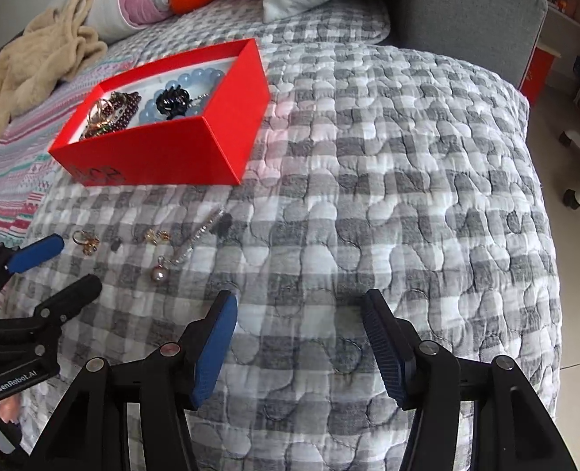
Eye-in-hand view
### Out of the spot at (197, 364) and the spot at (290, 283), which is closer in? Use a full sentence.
Comparing the spot at (197, 364) with the spot at (290, 283), the nearer to the camera is the spot at (197, 364).

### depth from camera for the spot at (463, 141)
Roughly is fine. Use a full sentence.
From the lens, the spot at (463, 141) is about 16 centimeters away.

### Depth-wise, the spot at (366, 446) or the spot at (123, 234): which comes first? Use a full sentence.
Out of the spot at (366, 446) and the spot at (123, 234), closest to the camera is the spot at (366, 446).

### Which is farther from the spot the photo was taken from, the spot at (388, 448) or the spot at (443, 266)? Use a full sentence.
Measured from the camera, the farther of the spot at (388, 448) and the spot at (443, 266) is the spot at (443, 266).

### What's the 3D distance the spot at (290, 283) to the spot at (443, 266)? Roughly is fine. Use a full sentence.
The real-world distance between the spot at (290, 283) and the spot at (443, 266) is approximately 8 centimeters.

